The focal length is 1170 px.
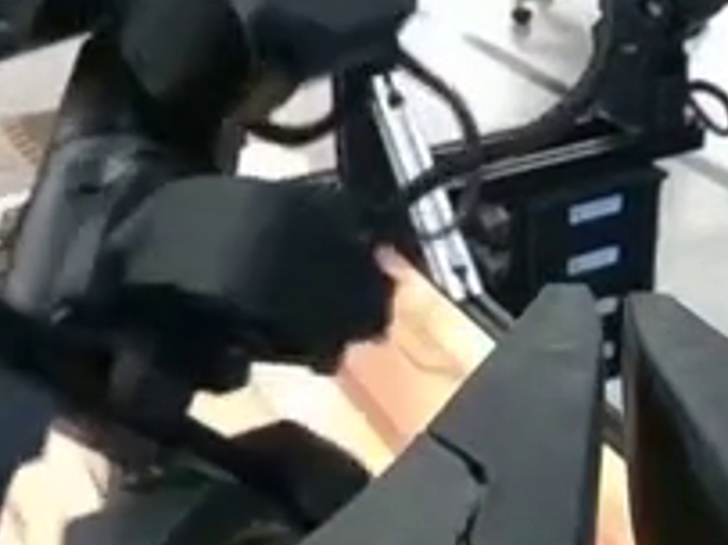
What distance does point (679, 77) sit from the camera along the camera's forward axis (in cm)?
84.5

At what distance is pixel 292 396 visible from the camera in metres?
0.632

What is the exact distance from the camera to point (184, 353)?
0.333m

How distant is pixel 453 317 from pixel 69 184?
0.380 meters

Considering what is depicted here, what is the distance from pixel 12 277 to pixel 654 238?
0.628 m

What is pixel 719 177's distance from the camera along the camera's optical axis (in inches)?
109.08

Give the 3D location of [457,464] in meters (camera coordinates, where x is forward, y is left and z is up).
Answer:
(0.072, -0.006, -0.011)

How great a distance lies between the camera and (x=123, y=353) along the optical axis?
1.074 ft

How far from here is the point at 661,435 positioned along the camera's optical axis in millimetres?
84

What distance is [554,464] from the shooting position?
0.233ft

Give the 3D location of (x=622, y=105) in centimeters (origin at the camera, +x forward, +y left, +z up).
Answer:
(86.1, -19.7, 12.6)

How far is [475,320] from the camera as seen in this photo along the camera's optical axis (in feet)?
2.260

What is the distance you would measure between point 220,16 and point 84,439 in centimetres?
12.2

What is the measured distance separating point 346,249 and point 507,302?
1.757 feet

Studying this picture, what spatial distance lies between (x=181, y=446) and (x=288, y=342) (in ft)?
0.174

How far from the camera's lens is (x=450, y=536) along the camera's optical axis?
6.3 centimetres

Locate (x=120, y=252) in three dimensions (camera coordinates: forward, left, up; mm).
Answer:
(319, 63, 6)
